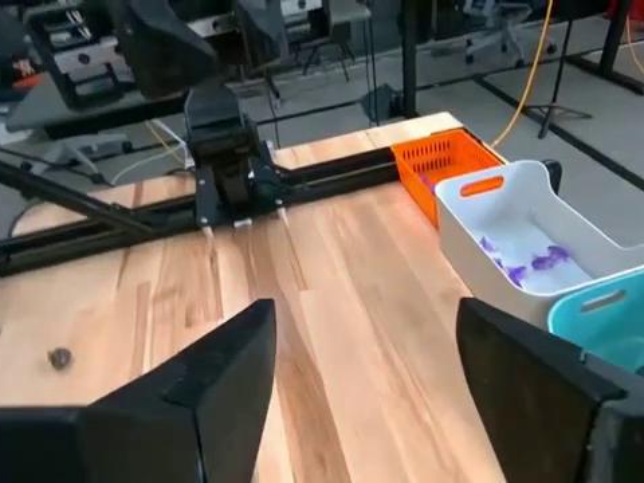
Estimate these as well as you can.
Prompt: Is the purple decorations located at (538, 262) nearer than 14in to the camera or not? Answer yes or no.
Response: No

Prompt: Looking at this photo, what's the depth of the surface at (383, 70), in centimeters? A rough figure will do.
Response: 329cm

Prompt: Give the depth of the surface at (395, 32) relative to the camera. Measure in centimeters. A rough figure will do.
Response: 331cm

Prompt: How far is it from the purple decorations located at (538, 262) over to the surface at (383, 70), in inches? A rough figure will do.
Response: 123in

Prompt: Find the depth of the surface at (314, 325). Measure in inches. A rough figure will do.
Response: 18in

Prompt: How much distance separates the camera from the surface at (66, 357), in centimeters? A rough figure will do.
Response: 47cm

